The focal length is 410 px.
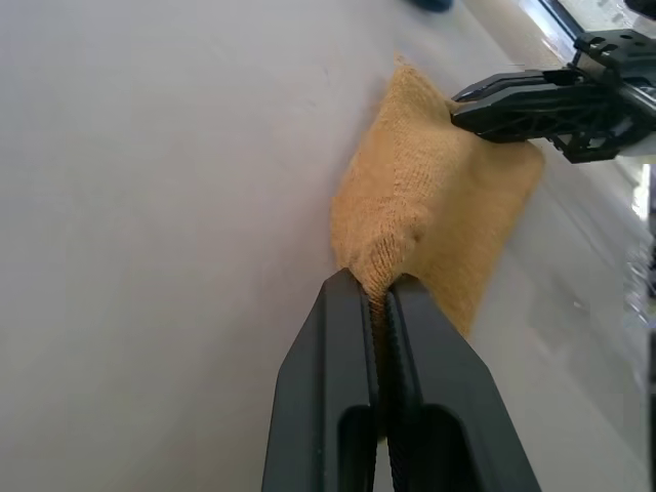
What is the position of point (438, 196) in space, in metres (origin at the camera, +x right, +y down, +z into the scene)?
(0.034, -0.017, 0.128)

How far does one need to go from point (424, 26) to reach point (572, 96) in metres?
0.129

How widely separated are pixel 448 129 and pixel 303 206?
3.80 inches

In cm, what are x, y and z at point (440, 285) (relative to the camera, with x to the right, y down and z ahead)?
(3.6, 1.2, 13.4)

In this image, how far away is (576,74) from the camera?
0.204m

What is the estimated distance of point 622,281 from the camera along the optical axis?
9.17 inches

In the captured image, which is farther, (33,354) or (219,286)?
(219,286)

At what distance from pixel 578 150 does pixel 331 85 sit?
0.144 meters

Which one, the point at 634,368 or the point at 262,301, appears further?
the point at 634,368

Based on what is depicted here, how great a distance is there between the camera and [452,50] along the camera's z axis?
285 mm

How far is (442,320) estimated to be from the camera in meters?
0.073

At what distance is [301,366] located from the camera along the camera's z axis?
6.7 centimetres

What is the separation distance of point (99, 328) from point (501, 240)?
14.7cm

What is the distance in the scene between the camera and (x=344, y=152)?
5.80 inches

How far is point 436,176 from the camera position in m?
0.134

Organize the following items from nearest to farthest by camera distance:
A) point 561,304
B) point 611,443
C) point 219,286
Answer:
point 219,286 < point 611,443 < point 561,304

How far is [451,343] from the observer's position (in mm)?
68

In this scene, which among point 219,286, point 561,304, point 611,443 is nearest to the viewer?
point 219,286

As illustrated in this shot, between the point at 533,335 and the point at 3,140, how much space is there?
0.171 metres

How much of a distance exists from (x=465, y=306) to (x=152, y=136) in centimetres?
10.8

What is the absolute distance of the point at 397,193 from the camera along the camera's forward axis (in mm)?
125

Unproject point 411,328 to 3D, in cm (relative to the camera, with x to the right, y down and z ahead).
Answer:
(1.4, 1.4, 7.1)

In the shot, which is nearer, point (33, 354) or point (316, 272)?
point (33, 354)
